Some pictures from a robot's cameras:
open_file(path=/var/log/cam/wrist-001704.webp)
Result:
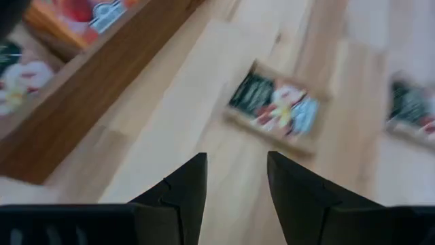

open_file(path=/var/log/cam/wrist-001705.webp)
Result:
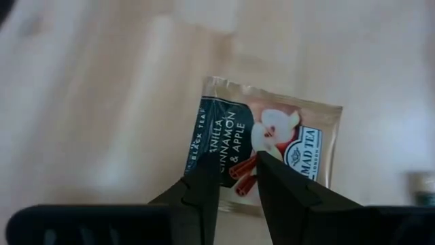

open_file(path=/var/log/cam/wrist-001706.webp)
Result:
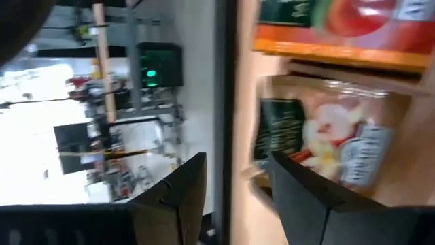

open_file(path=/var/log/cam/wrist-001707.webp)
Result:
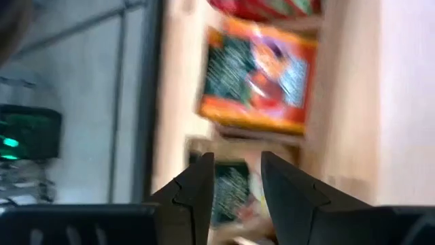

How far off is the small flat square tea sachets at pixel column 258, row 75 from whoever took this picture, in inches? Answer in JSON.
{"value_in": 5.6}
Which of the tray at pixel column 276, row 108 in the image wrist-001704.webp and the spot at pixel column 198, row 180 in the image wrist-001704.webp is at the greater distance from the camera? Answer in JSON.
{"value": "tray at pixel column 276, row 108 in the image wrist-001704.webp"}
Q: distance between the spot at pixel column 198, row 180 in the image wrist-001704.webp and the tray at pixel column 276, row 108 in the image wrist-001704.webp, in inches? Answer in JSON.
{"value_in": 4.8}
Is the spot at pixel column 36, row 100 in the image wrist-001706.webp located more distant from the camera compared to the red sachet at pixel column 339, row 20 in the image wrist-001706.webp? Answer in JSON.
{"value": true}
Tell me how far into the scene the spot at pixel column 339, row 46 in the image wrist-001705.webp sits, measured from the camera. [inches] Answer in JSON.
{"value_in": 4.7}
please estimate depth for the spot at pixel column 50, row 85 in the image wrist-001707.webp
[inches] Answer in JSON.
{"value_in": 96.8}
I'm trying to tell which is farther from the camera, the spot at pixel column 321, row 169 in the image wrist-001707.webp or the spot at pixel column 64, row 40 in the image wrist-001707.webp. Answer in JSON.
{"value": "spot at pixel column 64, row 40 in the image wrist-001707.webp"}
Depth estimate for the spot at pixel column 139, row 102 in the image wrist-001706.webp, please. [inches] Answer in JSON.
{"value_in": 107.1}
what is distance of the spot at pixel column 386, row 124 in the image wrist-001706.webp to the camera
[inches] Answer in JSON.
{"value_in": 3.4}
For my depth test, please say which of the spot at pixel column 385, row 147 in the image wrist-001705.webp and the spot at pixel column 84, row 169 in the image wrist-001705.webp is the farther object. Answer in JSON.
{"value": "spot at pixel column 385, row 147 in the image wrist-001705.webp"}
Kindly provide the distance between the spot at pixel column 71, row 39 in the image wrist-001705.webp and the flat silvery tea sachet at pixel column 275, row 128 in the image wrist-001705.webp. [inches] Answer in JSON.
{"value_in": 3.9}
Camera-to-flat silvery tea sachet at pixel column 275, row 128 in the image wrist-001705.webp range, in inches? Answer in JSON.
{"value_in": 4.0}
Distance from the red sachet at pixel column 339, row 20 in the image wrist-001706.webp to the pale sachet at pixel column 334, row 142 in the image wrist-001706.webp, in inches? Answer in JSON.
{"value_in": 2.1}
